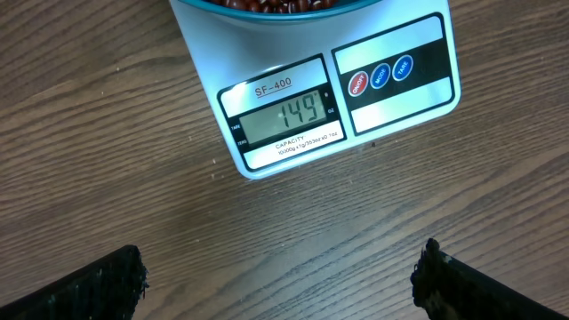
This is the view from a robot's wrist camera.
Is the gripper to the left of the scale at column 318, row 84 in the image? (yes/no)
yes
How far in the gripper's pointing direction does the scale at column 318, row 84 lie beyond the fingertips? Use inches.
4.3 inches forward.
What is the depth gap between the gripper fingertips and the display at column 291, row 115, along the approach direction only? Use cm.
It's 10.5 centimeters.
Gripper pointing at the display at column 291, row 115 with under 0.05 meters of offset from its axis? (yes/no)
yes
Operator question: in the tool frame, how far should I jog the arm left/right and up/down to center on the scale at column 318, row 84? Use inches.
It's 0.8 inches right and 1.4 inches up.
